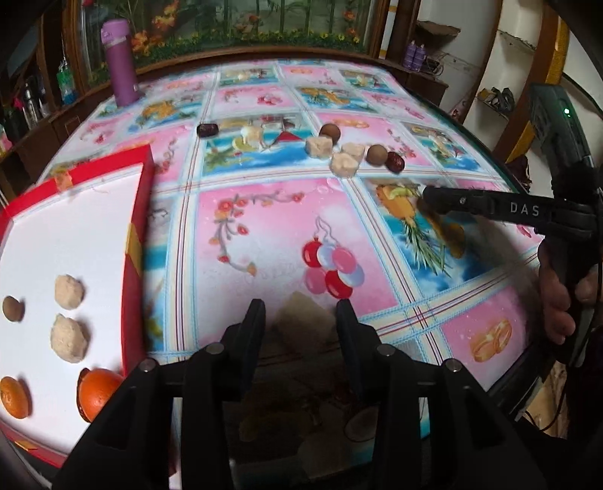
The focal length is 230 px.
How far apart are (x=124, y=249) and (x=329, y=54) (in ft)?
4.638

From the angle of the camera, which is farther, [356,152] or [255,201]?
[356,152]

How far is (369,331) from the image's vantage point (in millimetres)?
91

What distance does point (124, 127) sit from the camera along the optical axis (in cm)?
25.7

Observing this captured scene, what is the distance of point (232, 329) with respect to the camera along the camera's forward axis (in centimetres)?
9.5

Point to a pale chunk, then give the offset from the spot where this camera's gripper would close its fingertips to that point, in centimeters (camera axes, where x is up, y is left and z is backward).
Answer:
(301, 320), offset (-0.5, -0.2, 0.6)

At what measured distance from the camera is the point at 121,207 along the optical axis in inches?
6.17

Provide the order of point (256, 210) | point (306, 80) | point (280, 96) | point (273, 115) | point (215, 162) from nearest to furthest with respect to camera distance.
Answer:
point (256, 210)
point (215, 162)
point (273, 115)
point (280, 96)
point (306, 80)

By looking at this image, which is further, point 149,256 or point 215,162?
point 215,162

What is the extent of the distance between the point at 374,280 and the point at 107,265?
18.8cm

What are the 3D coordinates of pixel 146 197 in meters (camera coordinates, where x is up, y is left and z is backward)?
(0.042, 0.124, -0.156)

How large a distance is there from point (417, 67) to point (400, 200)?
1.538 m

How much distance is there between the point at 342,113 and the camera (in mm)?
299

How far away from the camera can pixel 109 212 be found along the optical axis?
15.2 cm

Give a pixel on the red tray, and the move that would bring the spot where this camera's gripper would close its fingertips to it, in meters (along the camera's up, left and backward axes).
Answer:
(137, 241), offset (0.039, 0.106, 0.004)

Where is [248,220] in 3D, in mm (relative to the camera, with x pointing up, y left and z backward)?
(20, 36, -163)

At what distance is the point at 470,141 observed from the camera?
0.349 metres

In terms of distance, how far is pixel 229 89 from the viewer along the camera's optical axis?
339 millimetres

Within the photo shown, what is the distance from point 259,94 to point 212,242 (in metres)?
0.305
